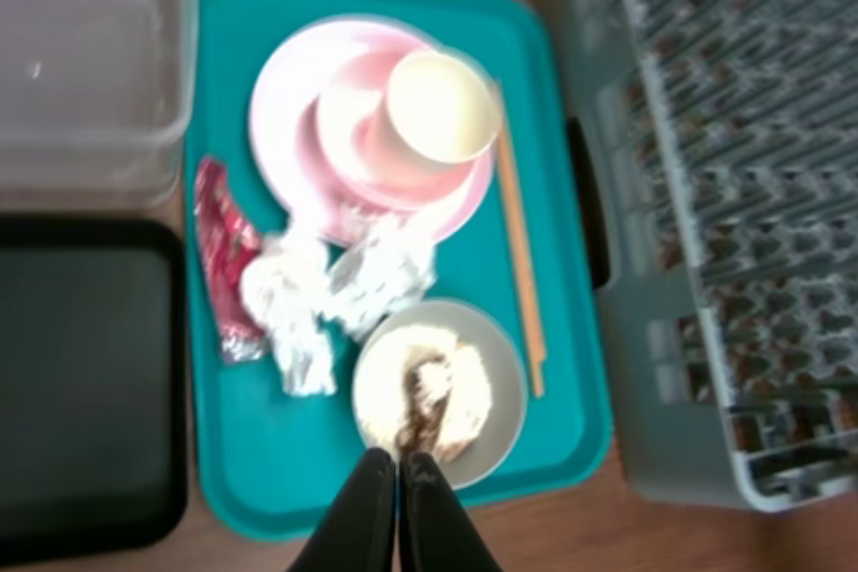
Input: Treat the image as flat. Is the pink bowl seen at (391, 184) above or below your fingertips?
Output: The pink bowl seen at (391, 184) appears above the fingertips in the image.
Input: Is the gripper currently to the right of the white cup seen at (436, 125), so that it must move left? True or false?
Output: False
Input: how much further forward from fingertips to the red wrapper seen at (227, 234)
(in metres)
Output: The approach-axis offset between the TCP and the red wrapper seen at (227, 234) is 0.270 metres.
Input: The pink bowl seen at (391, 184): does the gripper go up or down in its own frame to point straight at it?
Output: In the tool frame, the vertical direction toward the pink bowl seen at (391, 184) is down.
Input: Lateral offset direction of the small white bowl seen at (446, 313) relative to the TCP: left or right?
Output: The small white bowl seen at (446, 313) is positioned to the gripper's right.
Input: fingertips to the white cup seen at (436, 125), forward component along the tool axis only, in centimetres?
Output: The forward distance from the fingertips along the tool axis to the white cup seen at (436, 125) is 29.8 centimetres.
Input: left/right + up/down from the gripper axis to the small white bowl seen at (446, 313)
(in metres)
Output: To line the gripper up with the small white bowl seen at (446, 313) in its own frame, it should move 0.033 metres to the right and 0.133 metres down.
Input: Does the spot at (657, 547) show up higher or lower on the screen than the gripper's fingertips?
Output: In the frame, the spot at (657, 547) appears lower than the gripper's fingertips.
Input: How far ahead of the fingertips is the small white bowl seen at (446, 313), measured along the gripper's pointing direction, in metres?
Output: Only counting the approach direction, the small white bowl seen at (446, 313) is forward of the fingertip plane by 0.278 metres.
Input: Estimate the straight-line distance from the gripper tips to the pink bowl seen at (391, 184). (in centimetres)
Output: From the end effector fingertips to the pink bowl seen at (391, 184) it is 33.7 centimetres.
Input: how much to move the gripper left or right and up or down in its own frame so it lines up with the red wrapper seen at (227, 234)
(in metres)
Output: To center the red wrapper seen at (227, 234) on the tool axis, the gripper moves 0.108 metres to the left and 0.071 metres down.
